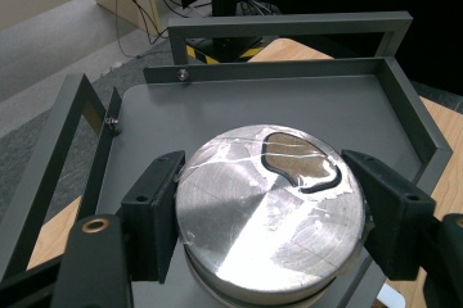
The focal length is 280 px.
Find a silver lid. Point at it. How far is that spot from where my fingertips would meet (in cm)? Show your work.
Where the fingertips would meet: pixel (256, 172), depth ≈ 11.4 cm
Silver lid: pixel (272, 213), depth ≈ 7.7 cm
Ahead = object depth - fingertip depth = 7.7 - 11.4 = -3.7 cm
Right of the fingertips ≈ 0.1 cm
Down from the fingertips ≈ 0.9 cm
Distance = √(ahead² + right² + down²) = √((-3.7)² + 0.1² + 0.9²) = 3.8 cm
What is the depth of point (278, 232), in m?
0.074
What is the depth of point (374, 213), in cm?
8.1
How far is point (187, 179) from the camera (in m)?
0.085
